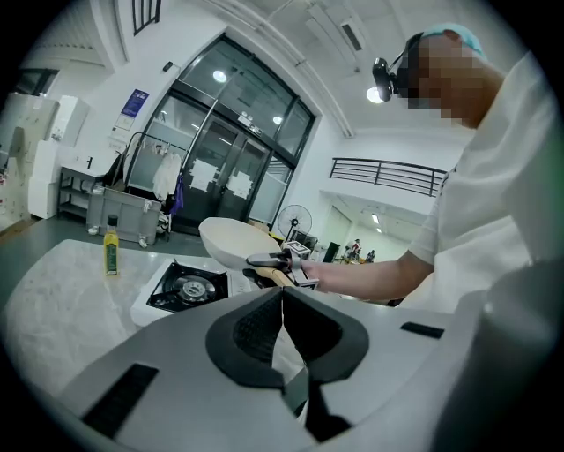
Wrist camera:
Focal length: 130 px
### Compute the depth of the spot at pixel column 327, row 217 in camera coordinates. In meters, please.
Around 4.99 meters

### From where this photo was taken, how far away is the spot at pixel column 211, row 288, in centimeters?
Around 37 centimeters

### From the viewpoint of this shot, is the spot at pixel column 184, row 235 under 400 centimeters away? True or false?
True

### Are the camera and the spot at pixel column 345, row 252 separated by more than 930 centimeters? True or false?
False

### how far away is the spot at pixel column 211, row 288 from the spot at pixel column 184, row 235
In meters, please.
Around 2.59 meters

